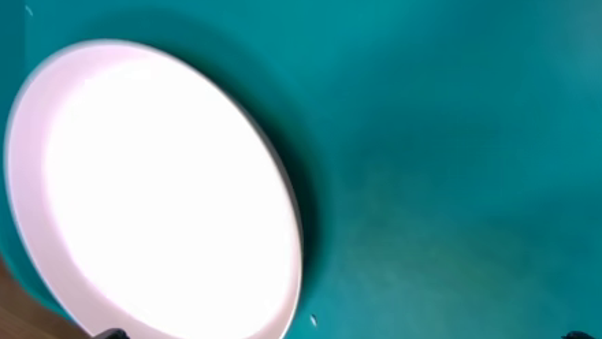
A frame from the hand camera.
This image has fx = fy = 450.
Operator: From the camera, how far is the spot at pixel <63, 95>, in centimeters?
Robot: Looks like 24.7 centimeters.
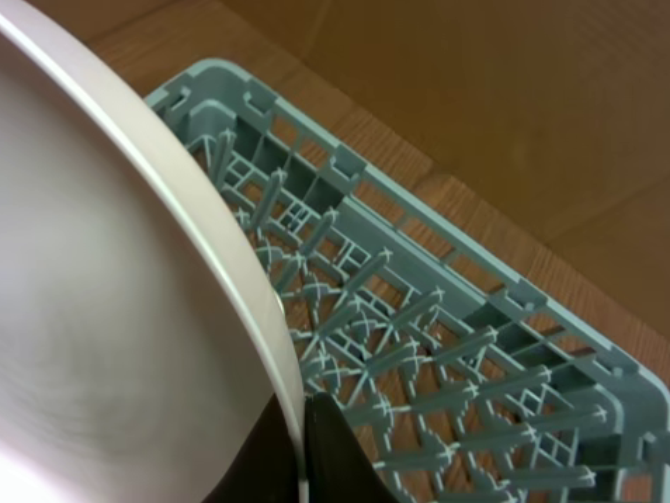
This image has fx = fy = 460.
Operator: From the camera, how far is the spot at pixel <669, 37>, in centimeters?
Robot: Looks like 39.3 centimeters.
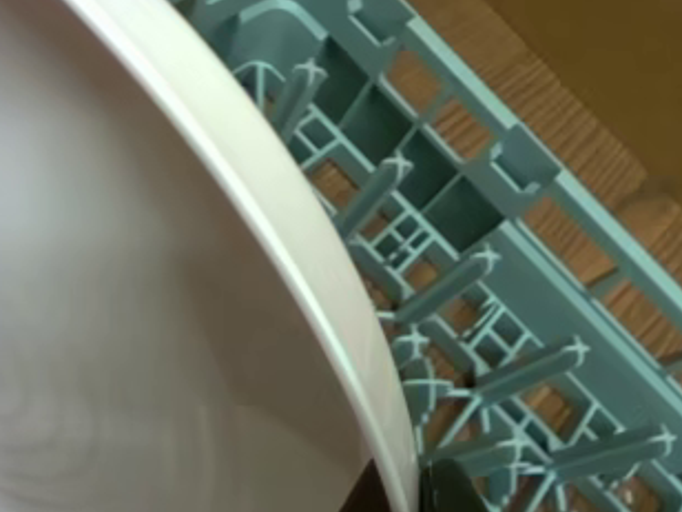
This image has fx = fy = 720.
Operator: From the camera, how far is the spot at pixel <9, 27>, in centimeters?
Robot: Looks like 8.5 centimeters.
